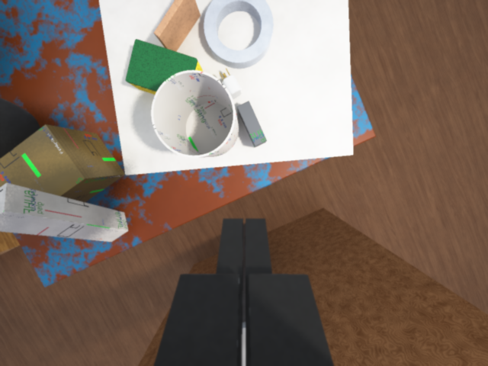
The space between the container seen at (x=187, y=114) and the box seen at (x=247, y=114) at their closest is 0.007 m.
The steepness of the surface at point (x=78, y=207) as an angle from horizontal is 90 degrees.
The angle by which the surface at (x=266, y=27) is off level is 0 degrees.
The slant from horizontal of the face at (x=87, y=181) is 89 degrees.
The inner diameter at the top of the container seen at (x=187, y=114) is 0.102 m.
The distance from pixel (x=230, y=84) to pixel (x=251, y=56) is 0.060 m.
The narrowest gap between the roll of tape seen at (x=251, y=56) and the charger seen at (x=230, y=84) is 0.012 m.
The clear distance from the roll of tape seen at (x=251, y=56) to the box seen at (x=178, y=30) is 0.018 m.
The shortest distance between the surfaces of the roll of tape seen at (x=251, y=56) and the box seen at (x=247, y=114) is 0.067 m.
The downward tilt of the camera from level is 83 degrees.
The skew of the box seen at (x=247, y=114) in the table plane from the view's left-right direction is 65 degrees.
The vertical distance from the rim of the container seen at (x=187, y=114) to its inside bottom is 0.122 m.
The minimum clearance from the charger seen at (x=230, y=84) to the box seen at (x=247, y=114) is 0.023 m.
